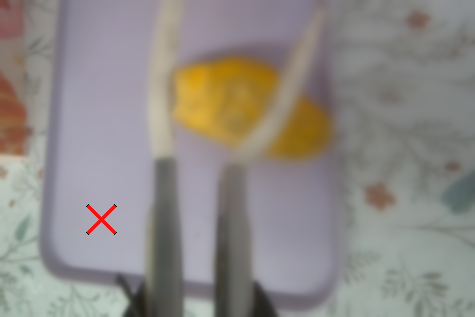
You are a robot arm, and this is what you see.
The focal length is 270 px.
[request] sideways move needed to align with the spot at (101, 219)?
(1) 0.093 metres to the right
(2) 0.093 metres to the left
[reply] 2
